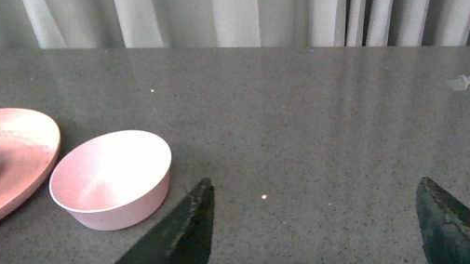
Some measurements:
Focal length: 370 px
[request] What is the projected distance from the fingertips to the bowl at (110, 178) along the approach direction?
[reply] Approx. 0.249 m.
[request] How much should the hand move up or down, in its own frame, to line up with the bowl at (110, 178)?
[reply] 0.217 m down.
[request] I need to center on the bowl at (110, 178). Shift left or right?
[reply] Left.
